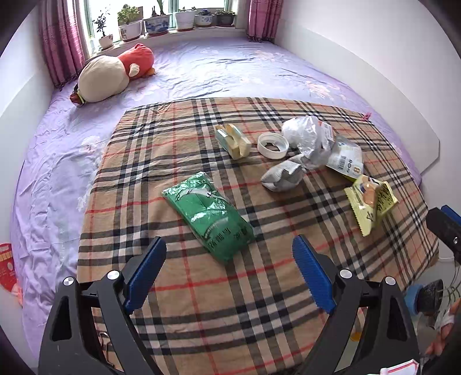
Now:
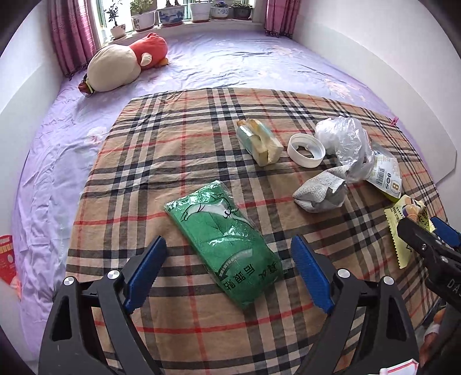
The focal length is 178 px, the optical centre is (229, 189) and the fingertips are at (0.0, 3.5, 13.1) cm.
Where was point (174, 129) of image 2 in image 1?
[166, 135]
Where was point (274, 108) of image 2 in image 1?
[248, 113]
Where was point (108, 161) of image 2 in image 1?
[113, 162]
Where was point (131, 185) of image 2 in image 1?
[134, 179]
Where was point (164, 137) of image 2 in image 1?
[158, 141]
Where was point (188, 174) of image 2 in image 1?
[179, 168]
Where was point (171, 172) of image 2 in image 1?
[166, 168]
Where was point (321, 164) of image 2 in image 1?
[286, 155]
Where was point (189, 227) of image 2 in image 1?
[181, 205]
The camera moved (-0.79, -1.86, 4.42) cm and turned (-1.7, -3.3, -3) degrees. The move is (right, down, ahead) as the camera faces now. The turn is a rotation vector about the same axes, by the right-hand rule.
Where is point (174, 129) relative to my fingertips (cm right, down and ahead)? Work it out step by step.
Same point in image 1: (166, 135)
Lens distortion: small
With the camera's turn undone = (166, 135) rotated by (1.7, 3.3, 3) degrees = (180, 127)
Disparity in x = 180 - 174 = 6 px, too small to triangulate
Depth ≈ 18.4 cm
Right of the camera ≈ -6.2 cm
Down from the camera ≈ -6.8 cm
Offset = (right, down, depth) - fingertips = (-6.2, -6.8, 18.4) - (0.0, 3.5, 13.1) = (-6.2, -10.3, 5.3) cm
Would closing now pinch that exact spot? no
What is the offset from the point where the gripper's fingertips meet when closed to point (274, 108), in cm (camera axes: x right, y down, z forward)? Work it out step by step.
Same point in image 1: (248, 113)
Lens distortion: too large to triangulate
Depth ≈ 21.7 cm
Right of the camera ≈ 6.0 cm
Down from the camera ≈ -11.0 cm
Offset = (right, down, depth) - fingertips = (6.0, -11.0, 21.7) - (0.0, 3.5, 13.1) = (6.0, -14.5, 8.6) cm
Would closing now pinch that exact spot? no
